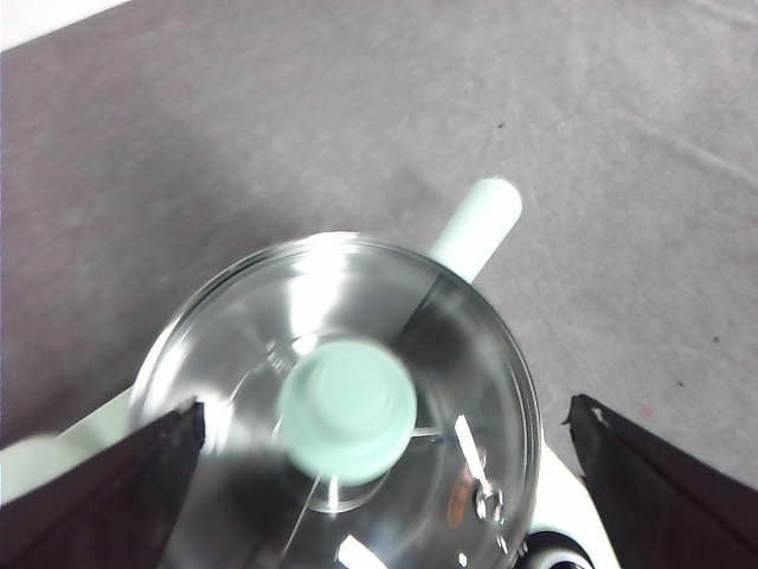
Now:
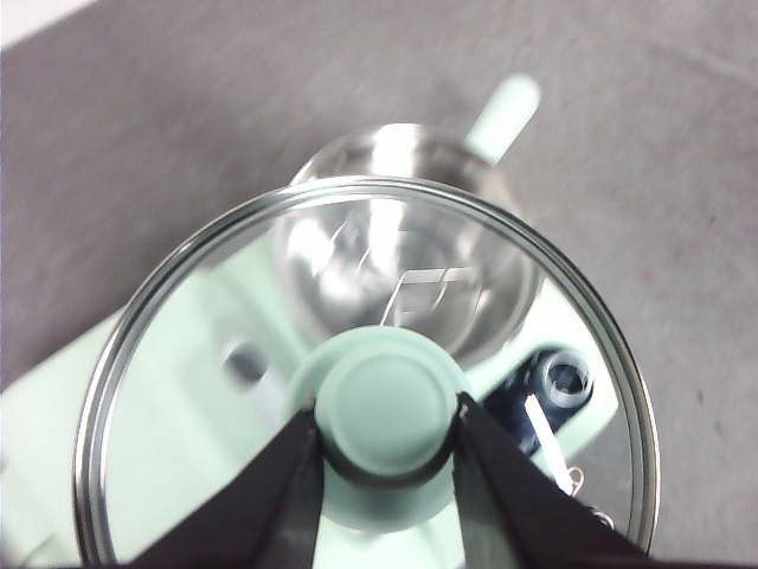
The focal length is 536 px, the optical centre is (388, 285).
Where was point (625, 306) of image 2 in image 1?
hidden
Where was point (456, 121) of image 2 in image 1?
[419, 215]
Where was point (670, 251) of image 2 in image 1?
[672, 379]
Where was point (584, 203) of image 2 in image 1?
[569, 318]
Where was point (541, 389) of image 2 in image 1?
out of view
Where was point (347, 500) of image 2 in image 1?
moved
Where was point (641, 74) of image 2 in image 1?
[627, 166]
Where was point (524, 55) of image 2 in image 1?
[496, 141]
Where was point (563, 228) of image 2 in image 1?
[545, 349]
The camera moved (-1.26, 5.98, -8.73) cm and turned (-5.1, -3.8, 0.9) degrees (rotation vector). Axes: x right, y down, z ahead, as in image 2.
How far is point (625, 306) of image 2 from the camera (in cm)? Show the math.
In image 1: hidden, so can't triangulate
Depth: about 45.5 cm
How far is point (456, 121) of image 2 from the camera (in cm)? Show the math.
In image 1: (419, 215)
Lens distortion: small
With the camera's turn undone = (419, 215) rotated by (5.1, 3.8, -0.9) degrees = (454, 164)
Disparity in y = 164 - 121 = 43 px
Pixels from centre = 164 - 285 = -121 px
Depth = (focal length * move down - pixels from centre * move ahead) / disparity = (536 * 5.98 - (-121) * (-8.73)) / 43 = (3205.28 - 1056.33) / 43 = 2148.95 / 43 = 50.0 cm
